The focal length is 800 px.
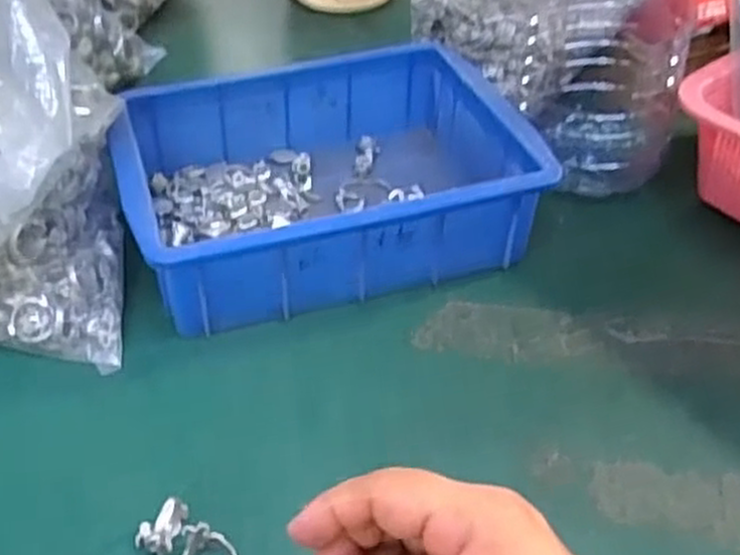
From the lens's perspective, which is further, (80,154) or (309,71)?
(309,71)

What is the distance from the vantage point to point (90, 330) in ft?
1.438

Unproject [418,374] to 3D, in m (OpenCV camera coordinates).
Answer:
(0.026, 0.053, 0.442)

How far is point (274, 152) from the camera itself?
22.58 inches

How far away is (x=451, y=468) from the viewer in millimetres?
403

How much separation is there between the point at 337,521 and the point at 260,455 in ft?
0.431

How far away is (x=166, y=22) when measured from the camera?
0.740 m

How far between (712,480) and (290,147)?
34.1cm

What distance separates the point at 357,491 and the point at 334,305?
0.686ft

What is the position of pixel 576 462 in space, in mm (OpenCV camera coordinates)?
(100, 91, 405)

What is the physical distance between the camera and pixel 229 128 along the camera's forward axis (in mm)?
553

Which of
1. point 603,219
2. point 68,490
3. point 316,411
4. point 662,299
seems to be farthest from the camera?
point 603,219

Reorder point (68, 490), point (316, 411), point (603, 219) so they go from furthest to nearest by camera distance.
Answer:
1. point (603, 219)
2. point (316, 411)
3. point (68, 490)

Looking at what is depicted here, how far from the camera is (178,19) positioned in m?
0.743

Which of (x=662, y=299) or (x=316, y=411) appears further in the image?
(x=662, y=299)

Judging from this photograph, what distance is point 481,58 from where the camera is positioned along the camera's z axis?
1.907 ft

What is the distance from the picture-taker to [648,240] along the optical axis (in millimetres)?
527

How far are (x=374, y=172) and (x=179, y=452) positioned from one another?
0.248m

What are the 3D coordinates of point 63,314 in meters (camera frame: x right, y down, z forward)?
(-0.174, 0.021, 0.441)

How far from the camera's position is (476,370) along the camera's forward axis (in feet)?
1.461

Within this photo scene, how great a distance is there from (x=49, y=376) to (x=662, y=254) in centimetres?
37.6

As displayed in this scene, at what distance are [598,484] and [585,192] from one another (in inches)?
8.75
